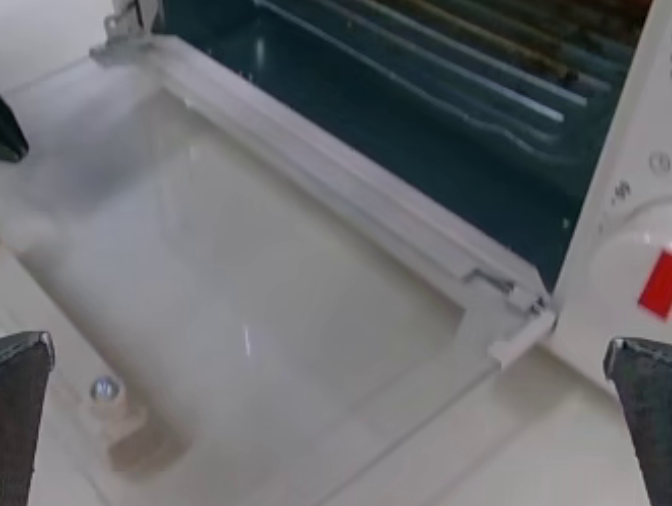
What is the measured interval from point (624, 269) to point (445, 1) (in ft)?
0.57

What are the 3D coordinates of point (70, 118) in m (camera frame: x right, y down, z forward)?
(-0.138, -0.070, 0.408)

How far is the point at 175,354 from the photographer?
298 millimetres

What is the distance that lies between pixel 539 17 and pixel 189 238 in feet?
0.56

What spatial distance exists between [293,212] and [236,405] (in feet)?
0.35

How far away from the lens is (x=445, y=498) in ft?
0.85

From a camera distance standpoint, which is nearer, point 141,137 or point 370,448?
point 370,448

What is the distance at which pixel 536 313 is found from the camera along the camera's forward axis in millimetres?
264

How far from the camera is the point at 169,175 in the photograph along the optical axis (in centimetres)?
37.8

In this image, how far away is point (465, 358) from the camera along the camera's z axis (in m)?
0.30

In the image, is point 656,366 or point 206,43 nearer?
point 656,366

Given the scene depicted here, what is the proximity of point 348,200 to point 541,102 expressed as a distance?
0.250 ft

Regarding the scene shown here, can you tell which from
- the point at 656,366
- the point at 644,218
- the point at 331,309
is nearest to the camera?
the point at 656,366

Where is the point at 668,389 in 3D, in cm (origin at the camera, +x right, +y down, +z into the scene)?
(3.7, 1.6, 9.6)

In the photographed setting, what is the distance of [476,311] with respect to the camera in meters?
0.28

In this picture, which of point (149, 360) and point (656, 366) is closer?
point (656, 366)

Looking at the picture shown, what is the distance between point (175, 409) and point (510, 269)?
4.87 inches

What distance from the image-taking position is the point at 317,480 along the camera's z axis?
261 mm

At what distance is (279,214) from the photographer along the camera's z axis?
35.9 cm

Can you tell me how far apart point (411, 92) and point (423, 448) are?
0.434 feet

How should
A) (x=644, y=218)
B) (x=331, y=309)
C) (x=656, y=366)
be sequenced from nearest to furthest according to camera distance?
(x=656, y=366)
(x=644, y=218)
(x=331, y=309)

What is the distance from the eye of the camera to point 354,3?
362 millimetres

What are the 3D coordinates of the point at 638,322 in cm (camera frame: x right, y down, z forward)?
(8.5, 2.0, 24.2)
